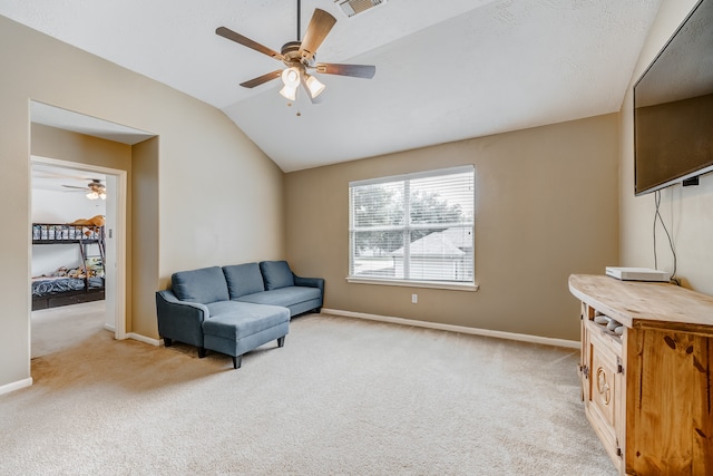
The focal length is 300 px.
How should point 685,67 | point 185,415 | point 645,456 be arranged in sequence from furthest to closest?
point 185,415 > point 685,67 > point 645,456

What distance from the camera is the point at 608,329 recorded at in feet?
5.42

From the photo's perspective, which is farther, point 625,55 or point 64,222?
point 64,222

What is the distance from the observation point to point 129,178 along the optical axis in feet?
12.8

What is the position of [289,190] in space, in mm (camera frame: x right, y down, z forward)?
(-1233, -877, 5535)

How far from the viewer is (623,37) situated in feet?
8.07

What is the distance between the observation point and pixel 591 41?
2.54 meters

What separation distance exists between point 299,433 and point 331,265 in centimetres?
322

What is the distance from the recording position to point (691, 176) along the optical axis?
59.2 inches

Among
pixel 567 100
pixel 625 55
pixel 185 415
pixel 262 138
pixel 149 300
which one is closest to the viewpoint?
pixel 185 415

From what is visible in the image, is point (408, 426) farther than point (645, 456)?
Yes

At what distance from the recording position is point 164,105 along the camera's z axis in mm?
3629

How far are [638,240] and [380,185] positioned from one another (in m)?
3.06

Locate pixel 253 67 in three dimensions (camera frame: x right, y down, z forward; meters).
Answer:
(-1.11, -1.83, 3.25)

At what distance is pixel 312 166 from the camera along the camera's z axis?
523cm

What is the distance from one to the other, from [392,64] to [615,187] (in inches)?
104

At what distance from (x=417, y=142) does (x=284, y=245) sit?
297 centimetres

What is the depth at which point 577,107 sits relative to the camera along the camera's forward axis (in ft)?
10.4

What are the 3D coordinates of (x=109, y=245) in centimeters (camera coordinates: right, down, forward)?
(-325, 10, 399)

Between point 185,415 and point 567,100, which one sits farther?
point 567,100

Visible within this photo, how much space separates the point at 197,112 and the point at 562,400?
496 cm

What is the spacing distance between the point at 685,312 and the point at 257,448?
2198 millimetres

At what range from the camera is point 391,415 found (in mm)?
2123
